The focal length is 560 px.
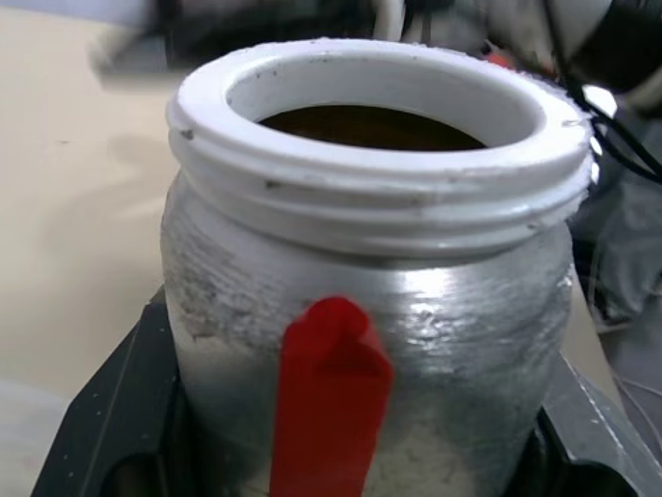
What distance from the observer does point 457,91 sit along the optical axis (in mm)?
67

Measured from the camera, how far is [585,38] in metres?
0.286

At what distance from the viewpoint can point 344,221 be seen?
51 mm

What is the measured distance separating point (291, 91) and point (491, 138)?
24mm

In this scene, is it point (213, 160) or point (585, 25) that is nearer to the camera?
point (213, 160)

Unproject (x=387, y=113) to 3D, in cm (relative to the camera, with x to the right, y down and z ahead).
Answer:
(0.7, -1.7, 7.1)

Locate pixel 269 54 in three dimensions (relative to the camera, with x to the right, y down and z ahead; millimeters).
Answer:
(-7, -23, 65)

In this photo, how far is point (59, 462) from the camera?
0.183 feet

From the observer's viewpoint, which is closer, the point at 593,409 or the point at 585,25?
the point at 593,409

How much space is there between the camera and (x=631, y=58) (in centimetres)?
29.3

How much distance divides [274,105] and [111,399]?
1.55 inches

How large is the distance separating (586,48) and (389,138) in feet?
0.866

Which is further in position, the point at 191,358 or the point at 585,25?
the point at 585,25

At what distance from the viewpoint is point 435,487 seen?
0.059 metres

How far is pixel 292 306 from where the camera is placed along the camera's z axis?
0.054 meters

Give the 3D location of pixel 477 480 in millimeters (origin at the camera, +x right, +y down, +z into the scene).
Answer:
(16, 25, 61)

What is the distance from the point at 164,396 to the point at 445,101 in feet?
0.158

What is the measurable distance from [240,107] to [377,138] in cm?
1.9

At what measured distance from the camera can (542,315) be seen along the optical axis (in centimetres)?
5.9

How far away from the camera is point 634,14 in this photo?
28.0cm
